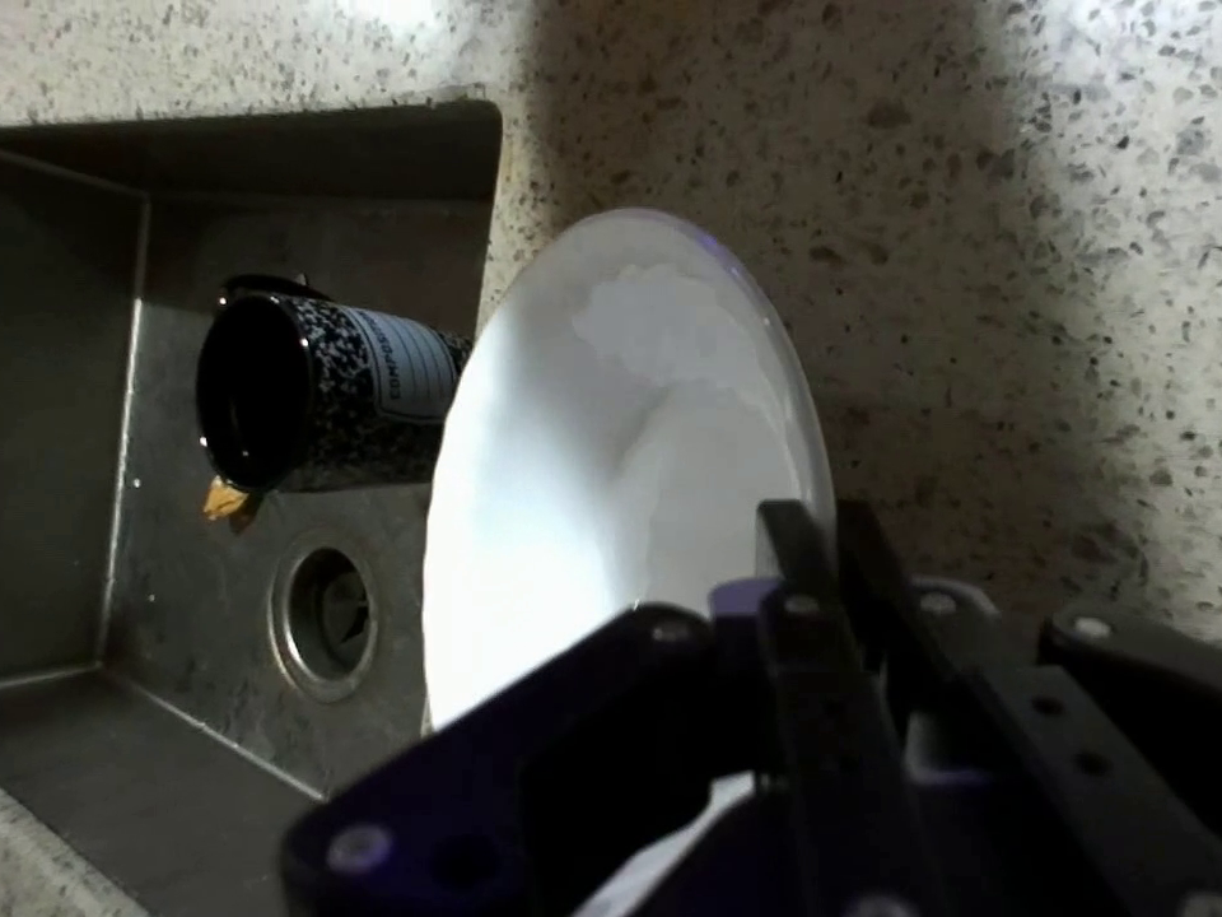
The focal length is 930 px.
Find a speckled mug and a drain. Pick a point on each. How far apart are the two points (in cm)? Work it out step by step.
Speckled mug: pixel (326, 377), depth ≈ 37.6 cm
Drain: pixel (326, 622), depth ≈ 64.6 cm
Offset across the image ≈ 17.2 cm
Depth offset = 64.6 − 37.6 = 27.0 cm
Total distance = √(offset across the image² + depth offset²) = √(17.2² + 27.0²) = 32.0 cm
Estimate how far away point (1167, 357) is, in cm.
20.8
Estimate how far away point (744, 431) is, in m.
0.210
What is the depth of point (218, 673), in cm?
67.1
